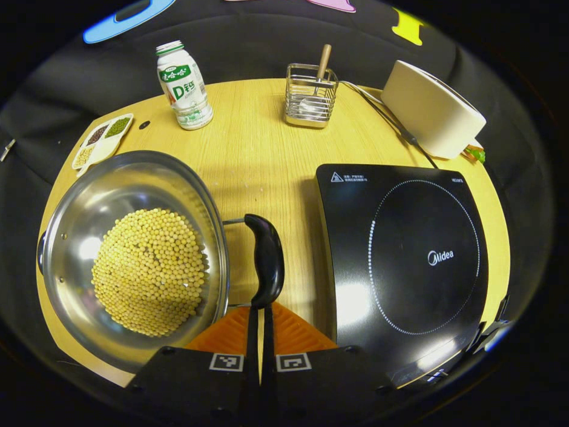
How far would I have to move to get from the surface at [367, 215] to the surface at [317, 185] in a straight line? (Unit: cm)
approx 5.8 cm
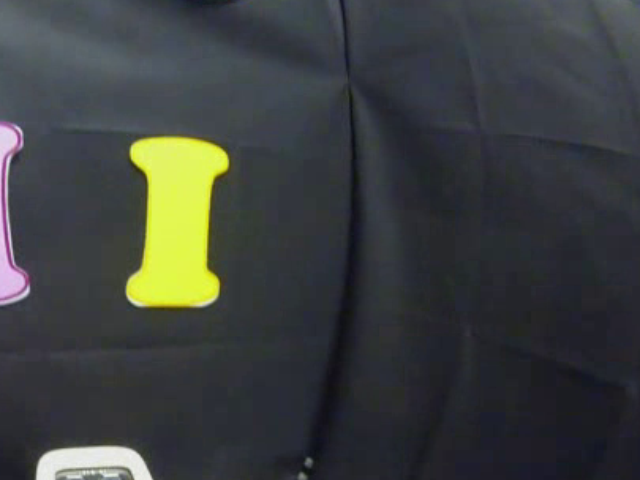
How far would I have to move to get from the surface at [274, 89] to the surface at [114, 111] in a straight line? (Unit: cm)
approx 33.1 cm
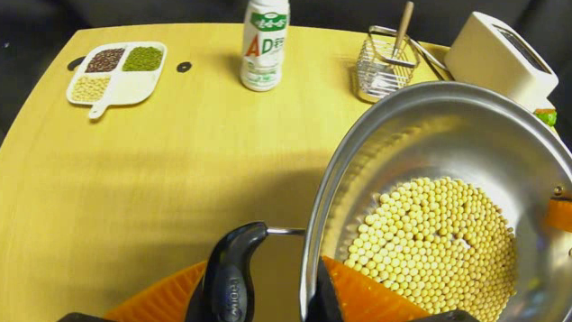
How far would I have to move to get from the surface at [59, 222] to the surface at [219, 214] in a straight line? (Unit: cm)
approx 20.2 cm
